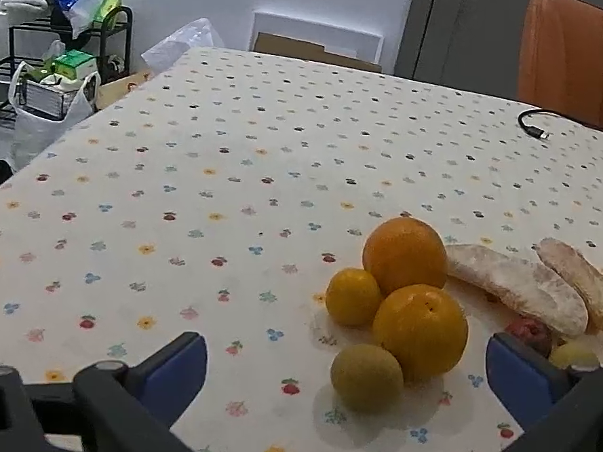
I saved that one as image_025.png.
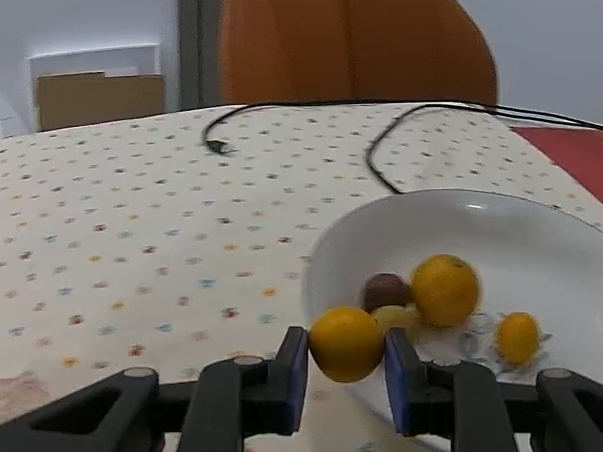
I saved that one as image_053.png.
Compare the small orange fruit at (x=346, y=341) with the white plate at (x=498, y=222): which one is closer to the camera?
small orange fruit

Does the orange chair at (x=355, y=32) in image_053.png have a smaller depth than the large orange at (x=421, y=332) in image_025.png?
no

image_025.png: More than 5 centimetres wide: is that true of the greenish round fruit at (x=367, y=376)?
no

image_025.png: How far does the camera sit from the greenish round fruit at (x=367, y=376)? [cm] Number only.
18.2

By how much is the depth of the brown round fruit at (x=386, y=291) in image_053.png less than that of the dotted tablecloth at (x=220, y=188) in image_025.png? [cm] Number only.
4.7

